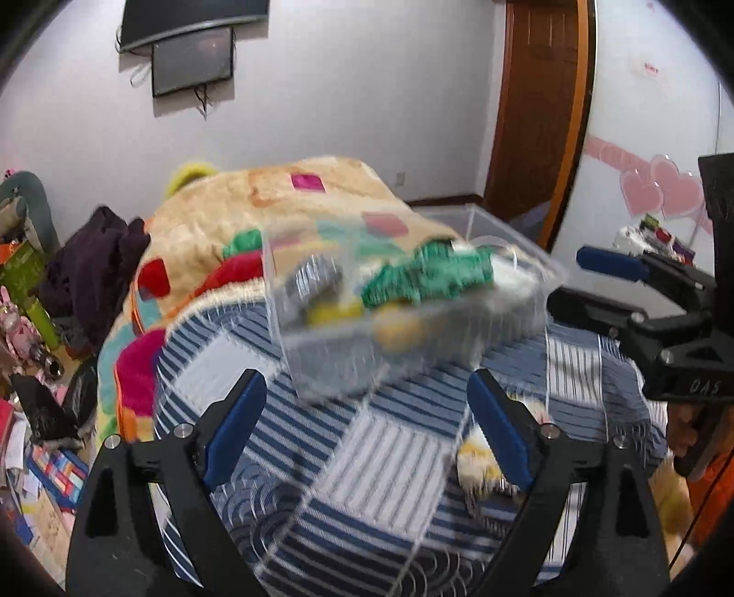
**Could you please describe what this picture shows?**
A clear plastic bin holding assorted items sits on a bed with a blue-and-white patterned cover and a colourful blanket, with black gripper parts in the foreground and clutter on the left.

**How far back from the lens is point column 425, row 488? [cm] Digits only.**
14.9

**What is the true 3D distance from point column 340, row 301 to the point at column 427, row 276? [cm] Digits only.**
7.2

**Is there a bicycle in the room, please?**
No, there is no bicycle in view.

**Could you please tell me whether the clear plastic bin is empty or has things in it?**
It has things in it.

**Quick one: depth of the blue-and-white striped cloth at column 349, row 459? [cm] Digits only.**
16.4

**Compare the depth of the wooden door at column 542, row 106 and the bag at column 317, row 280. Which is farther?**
wooden door

